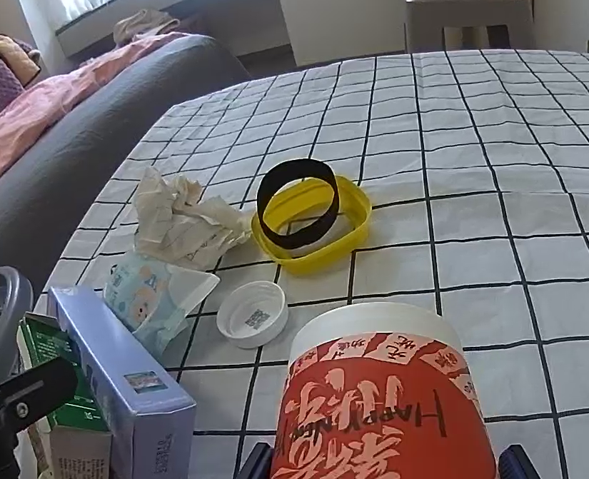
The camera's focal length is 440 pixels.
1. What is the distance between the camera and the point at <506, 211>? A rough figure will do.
About 10 in.
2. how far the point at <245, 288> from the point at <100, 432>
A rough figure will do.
About 5 in.
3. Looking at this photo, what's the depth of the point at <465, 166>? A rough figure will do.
About 12 in.
